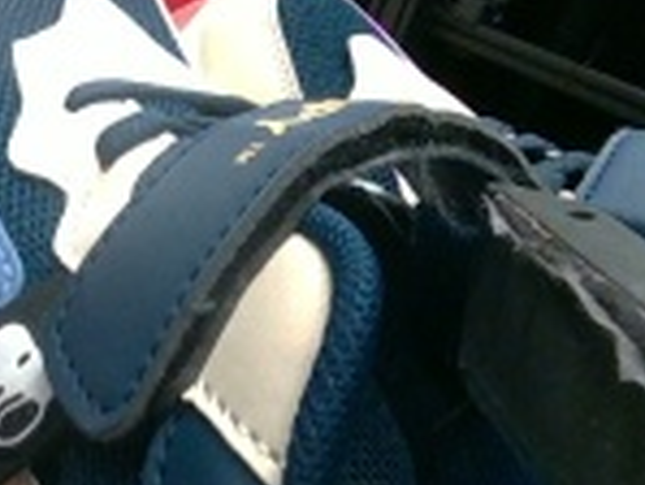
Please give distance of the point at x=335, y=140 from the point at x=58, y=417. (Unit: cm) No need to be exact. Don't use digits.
five centimetres

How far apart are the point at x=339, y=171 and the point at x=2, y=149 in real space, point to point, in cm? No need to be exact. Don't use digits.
six centimetres

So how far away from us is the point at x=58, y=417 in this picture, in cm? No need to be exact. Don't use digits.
eleven centimetres

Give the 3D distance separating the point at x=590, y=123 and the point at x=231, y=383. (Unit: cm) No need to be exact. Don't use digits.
one hundred thirty-two centimetres

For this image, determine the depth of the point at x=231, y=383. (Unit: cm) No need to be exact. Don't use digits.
ten centimetres

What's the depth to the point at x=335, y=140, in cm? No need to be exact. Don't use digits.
eleven centimetres

